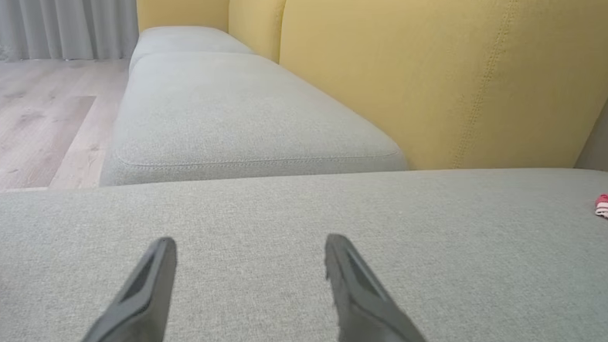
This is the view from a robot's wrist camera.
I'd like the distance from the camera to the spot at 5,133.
59.0 inches
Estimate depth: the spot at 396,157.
29.6 inches
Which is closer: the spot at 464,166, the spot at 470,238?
The spot at 470,238
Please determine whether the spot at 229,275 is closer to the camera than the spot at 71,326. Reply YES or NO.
NO
